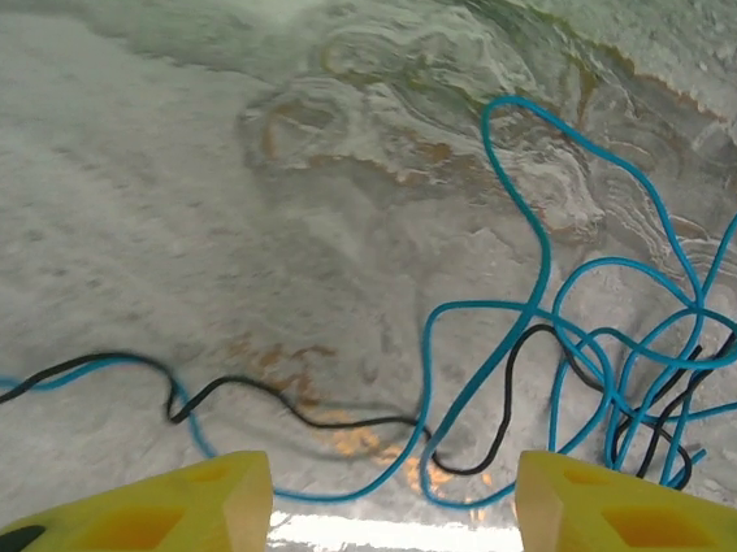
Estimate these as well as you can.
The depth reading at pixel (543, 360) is 14.6 cm.
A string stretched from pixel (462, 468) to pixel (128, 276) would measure 10.4 cm.
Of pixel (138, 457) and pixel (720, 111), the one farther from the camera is pixel (720, 111).
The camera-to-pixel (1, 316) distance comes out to 12.4 cm.
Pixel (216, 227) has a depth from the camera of 13.2 cm.
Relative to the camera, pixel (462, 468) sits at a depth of 14.3 cm.
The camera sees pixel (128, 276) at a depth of 12.9 cm.
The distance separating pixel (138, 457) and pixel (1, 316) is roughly 4.7 cm.
